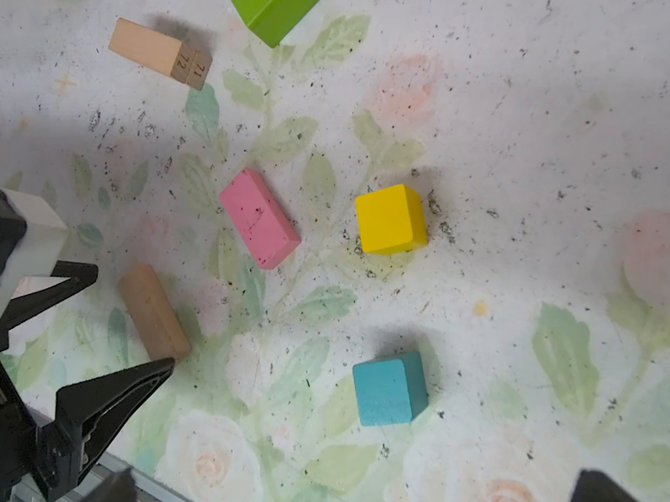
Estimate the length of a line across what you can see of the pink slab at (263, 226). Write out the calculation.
Actual span ≈ 6.3 cm
Edges: (234, 180), (284, 259)
Span in pixels = √((284 - 234)² + (259 - 180)²) = 93 px
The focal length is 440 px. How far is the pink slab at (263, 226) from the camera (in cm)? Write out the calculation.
Depth = focal length × actual span / span in pixels = 440 × 6.3 / 93 = 29.8 cm
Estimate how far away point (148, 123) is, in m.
0.361
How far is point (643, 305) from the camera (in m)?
0.212
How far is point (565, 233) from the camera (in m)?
0.228
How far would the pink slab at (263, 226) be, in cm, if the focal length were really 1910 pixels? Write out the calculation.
Depth = focal length × actual span / span in pixels = 1910 × 6.3 / 93 = 129.4 cm
